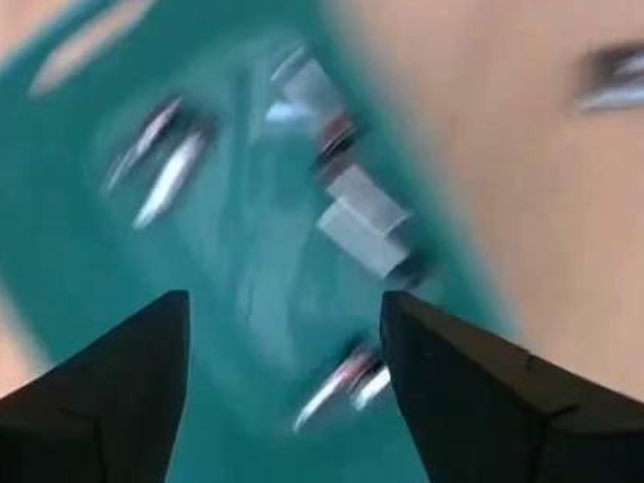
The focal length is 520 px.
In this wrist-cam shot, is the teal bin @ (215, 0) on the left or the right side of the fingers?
Left.
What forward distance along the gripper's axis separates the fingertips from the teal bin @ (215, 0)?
0.10 meters.
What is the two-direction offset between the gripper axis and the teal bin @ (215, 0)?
0.02 meters to the left; 0.07 meters up.
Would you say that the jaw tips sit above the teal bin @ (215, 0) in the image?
No.
